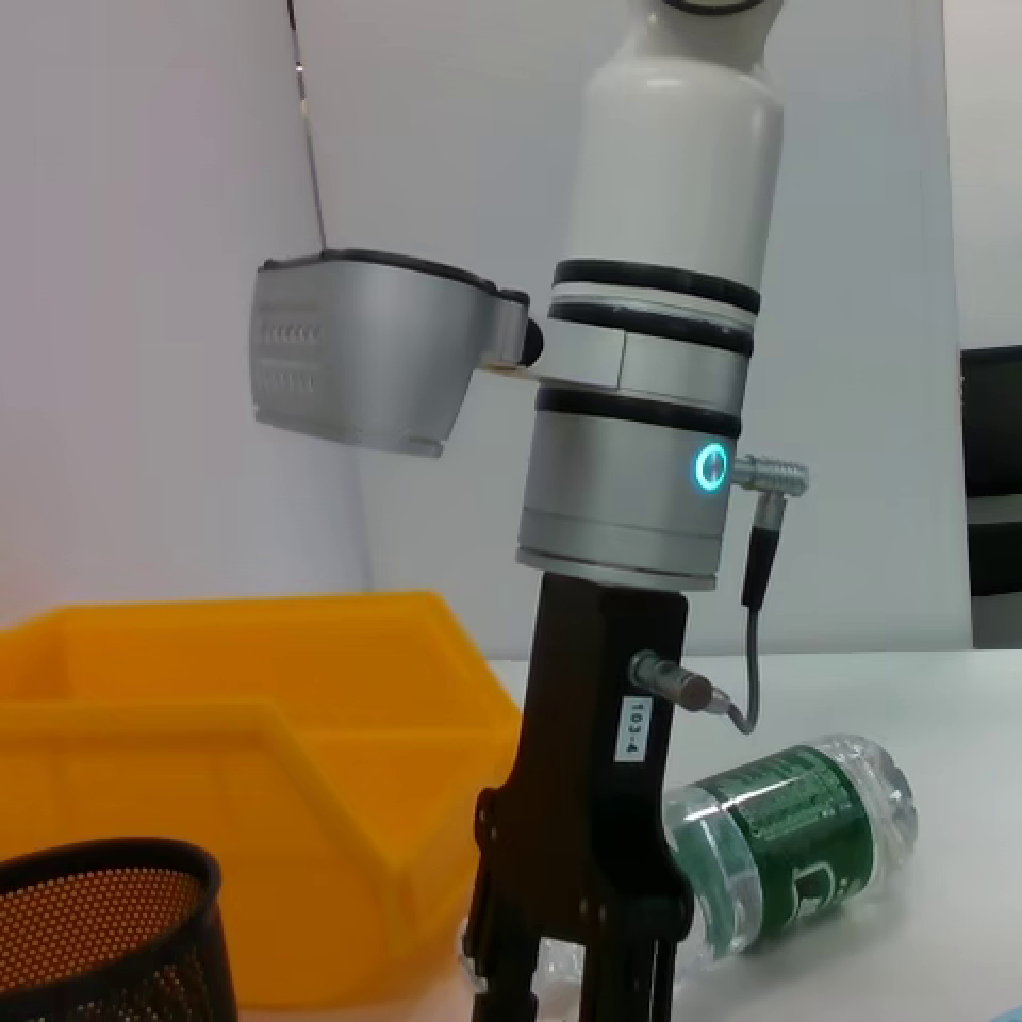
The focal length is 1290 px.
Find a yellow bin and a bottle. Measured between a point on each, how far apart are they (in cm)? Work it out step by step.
Yellow bin: pixel (348, 850), depth ≈ 42.4 cm
Bottle: pixel (801, 831), depth ≈ 46.0 cm
Gap in the image plane ≈ 15.1 cm
Depth gap = 46.0 - 42.4 = 3.6 cm
Total distance = √(gap in the image plane² + depth gap²) = √(15.1² + 3.6²) = 15.5 cm
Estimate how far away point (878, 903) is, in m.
0.495
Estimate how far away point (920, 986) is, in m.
0.437
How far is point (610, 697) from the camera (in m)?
0.314
